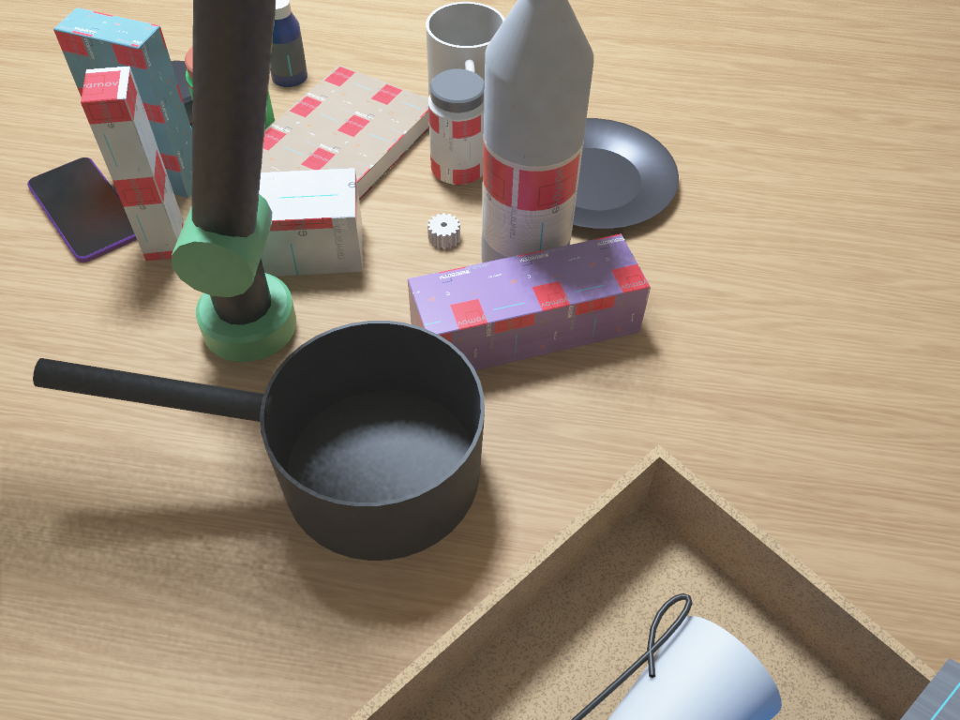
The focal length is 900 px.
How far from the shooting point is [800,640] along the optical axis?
2.193 feet

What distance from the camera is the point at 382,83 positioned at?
1035 millimetres

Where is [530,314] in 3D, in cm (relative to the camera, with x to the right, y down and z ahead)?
(4.4, -3.9, 77.7)

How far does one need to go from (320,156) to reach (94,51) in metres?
0.236

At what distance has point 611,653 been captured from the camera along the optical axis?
2.168 feet

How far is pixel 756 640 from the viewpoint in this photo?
66.8 centimetres

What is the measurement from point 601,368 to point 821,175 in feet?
1.235

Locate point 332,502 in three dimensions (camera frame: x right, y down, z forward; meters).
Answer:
(-0.104, 0.100, 0.631)

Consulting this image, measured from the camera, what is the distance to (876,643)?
60.2 centimetres

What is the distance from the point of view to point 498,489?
0.746 metres

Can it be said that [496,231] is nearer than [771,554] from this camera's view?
No

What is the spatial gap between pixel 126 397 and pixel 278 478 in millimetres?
130

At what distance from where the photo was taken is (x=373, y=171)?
3.141 feet

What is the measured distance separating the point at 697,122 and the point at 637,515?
524 mm

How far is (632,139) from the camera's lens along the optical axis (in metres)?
1.002

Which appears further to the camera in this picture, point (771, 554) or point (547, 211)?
point (547, 211)

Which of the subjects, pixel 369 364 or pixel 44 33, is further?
pixel 44 33
